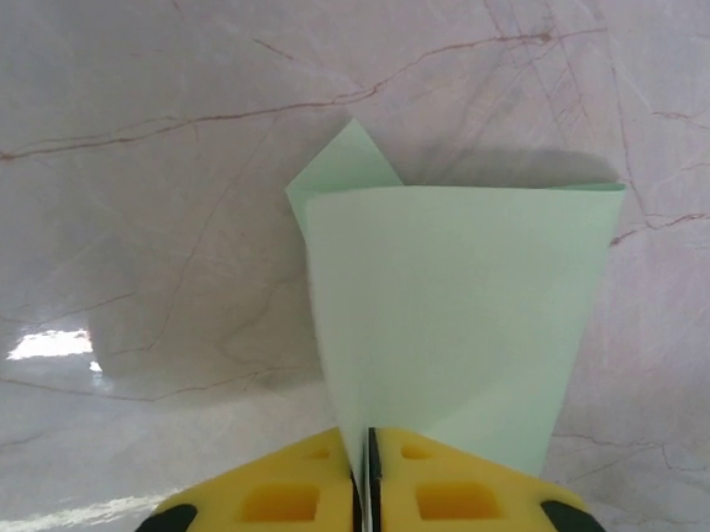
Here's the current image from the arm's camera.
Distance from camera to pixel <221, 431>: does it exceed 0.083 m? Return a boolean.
true
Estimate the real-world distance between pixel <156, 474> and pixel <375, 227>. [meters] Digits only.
0.071
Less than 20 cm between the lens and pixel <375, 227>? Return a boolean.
true
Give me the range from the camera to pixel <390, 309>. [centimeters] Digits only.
10.5
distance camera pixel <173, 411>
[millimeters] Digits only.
100
